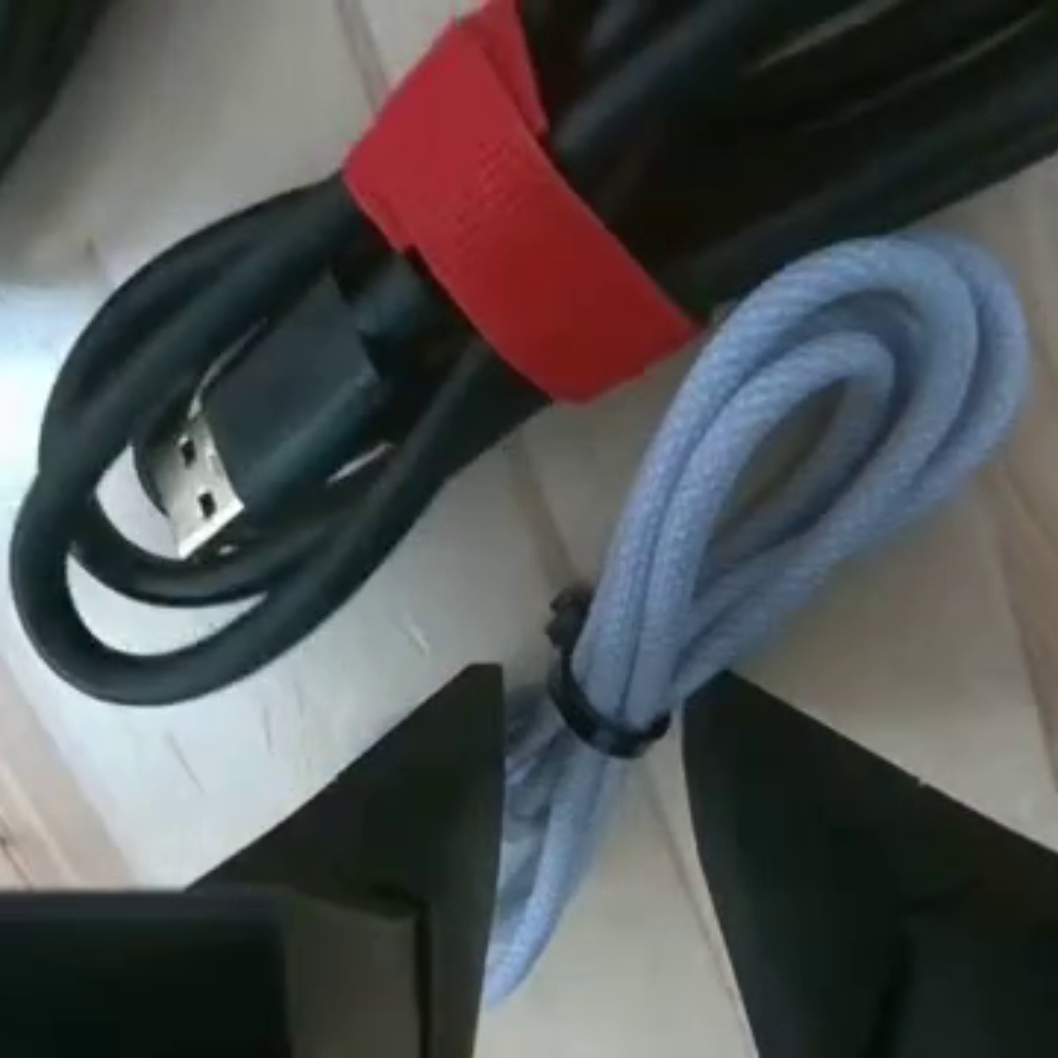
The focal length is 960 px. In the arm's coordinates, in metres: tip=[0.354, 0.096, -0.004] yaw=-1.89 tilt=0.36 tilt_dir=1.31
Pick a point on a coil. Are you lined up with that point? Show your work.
Coil: pixel (312, 398)
Spot straight below the gripper: (599, 698)
Offset right in the picture ≈ -0.026 m
Offset up in the picture ≈ 0.035 m
Picture right, in the arm's axes = (cos(yaw), sin(yaw)) = (cos(-1.89), sin(-1.89)) = (-0.314, -0.949)
Picture up, in the arm's axes = (-sin(yaw), cos(yaw)) = (0.949, -0.314)
Move = offset right × picture right + offset up × picture up = -0.026 × (-0.314, -0.949) + 0.035 × (0.949, -0.314) = (0.041, 0.014) m
Goal = tip + move = (0.354, 0.096) + (0.041, 0.014) = (0.395, 0.110) m
Distance to move = √(0.041² + 0.014²) = 0.043 m
Lined up (within 0.02 m)? 0.043 ≥ 0.02, so no
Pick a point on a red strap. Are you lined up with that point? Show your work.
Red strap: pixel (518, 218)
Spot straight below the gripper: (599, 698)
Offset right in the picture ≈ -0.006 m
Offset up in the picture ≈ 0.053 m
Picture right, in the arm's axes = (cos(yaw), sin(yaw)) = (cos(-1.89), sin(-1.89)) = (-0.314, -0.949)
Picture up, in the arm's axes = (-sin(yaw), cos(yaw)) = (0.949, -0.314)
Move = offset right × picture right + offset up × picture up = -0.006 × (-0.314, -0.949) + 0.053 × (0.949, -0.314) = (0.052, -0.011) m
Goal = tip + move = (0.354, 0.096) + (0.052, -0.011) = (0.406, 0.085) m
Distance to move = √(0.052² + (-0.011)²) = 0.053 m
Lined up (within 0.02 m)? 0.053 ≥ 0.02, so no
